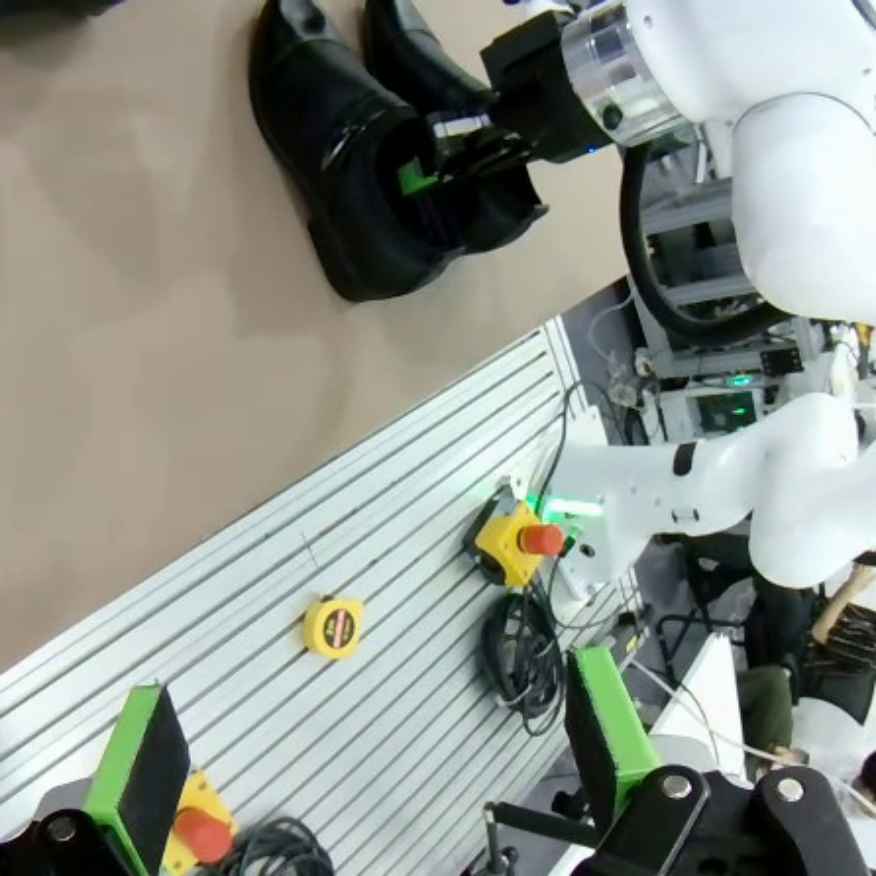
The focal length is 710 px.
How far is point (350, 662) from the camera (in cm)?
73.0
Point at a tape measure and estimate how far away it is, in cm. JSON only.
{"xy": [334, 619], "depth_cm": 69.0}
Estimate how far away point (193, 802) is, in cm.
53.7
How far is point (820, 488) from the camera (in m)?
0.65
